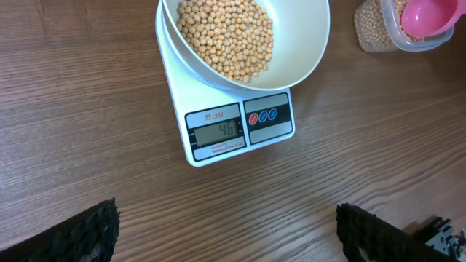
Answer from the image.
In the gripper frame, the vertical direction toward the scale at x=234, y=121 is down.
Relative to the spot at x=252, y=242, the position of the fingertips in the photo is higher.
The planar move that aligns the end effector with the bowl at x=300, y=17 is 74 mm right and 71 mm up.
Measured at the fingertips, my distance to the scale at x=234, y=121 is 188 mm.
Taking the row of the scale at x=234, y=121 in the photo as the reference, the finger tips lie below it.
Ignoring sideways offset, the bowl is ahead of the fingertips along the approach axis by 219 mm.
